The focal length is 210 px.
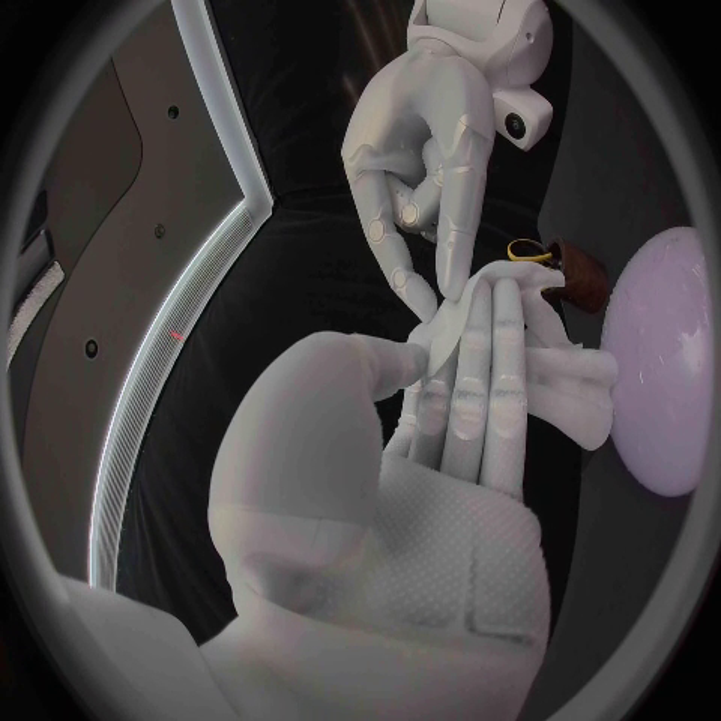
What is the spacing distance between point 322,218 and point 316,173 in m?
0.271

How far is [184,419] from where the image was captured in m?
0.732

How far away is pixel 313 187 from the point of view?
3.486 ft

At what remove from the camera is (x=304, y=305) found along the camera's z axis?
0.780m

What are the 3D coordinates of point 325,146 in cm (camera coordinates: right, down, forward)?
(-20.5, -93.5, 86.0)

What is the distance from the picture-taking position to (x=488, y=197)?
70.1 centimetres

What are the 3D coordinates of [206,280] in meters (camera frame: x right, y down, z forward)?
(-0.938, -0.395, 0.977)

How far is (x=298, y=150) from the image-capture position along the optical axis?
915mm

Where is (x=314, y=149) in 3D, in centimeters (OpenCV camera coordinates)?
(-27.0, -95.3, 88.9)

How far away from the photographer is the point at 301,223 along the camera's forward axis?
104.1 cm

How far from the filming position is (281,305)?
0.816 meters

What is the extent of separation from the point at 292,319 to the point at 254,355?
0.637 feet

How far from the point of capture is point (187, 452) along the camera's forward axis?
2.177 ft

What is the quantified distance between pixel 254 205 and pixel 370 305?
108.8 cm

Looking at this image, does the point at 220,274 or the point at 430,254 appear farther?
the point at 220,274

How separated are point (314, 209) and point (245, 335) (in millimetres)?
717

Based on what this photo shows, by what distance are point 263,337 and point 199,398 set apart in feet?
1.338

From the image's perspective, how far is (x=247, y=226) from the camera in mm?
1104

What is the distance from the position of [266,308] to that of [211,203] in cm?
72.2

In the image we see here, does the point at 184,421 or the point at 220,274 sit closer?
the point at 184,421
